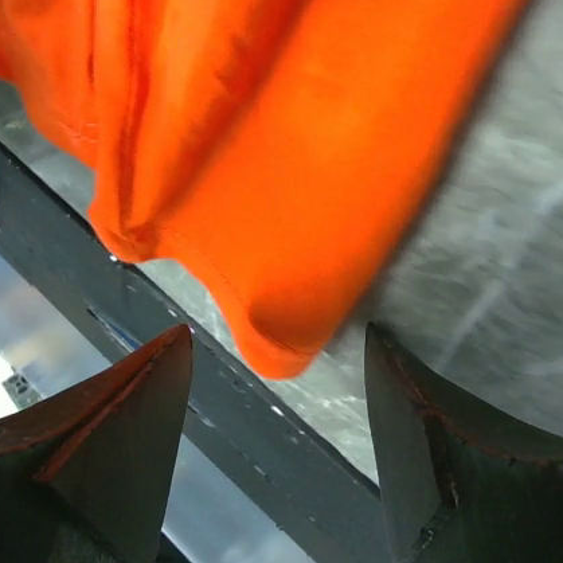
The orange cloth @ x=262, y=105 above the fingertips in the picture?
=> Yes.
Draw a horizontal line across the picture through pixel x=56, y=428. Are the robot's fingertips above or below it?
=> The robot's fingertips appear above pixel x=56, y=428 in the picture.
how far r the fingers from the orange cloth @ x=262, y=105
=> 6.4 cm from the fingertips.
